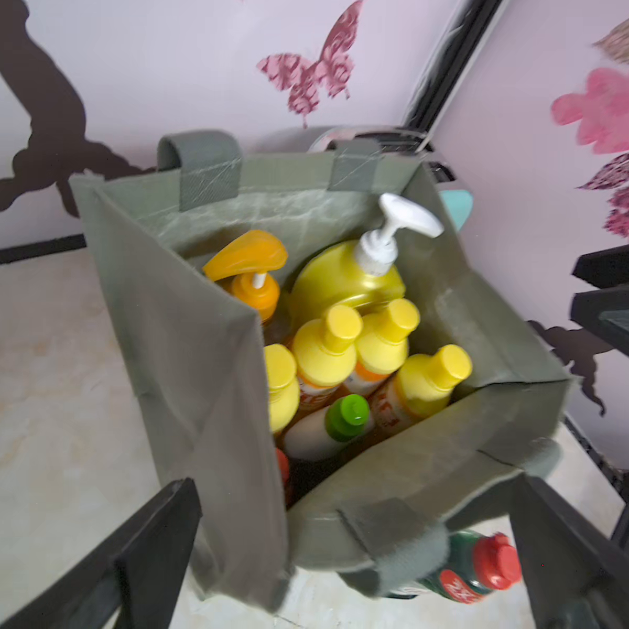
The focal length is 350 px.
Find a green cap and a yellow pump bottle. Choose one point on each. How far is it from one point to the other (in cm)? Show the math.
Green cap: pixel (349, 411), depth ~ 27.4 cm
Yellow pump bottle: pixel (255, 254), depth ~ 23.3 cm
Gap in the image plane ~ 12.6 cm
Depth gap = 27.4 - 23.3 = 4.1 cm
Distance = sqrt(gap in the image plane**2 + depth gap**2) = sqrt(12.6**2 + 4.1**2) = 13.3 cm
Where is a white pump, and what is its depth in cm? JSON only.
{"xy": [405, 215], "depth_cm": 27.9}
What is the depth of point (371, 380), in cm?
31.8
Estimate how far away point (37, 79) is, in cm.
35.2
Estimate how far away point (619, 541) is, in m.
0.539
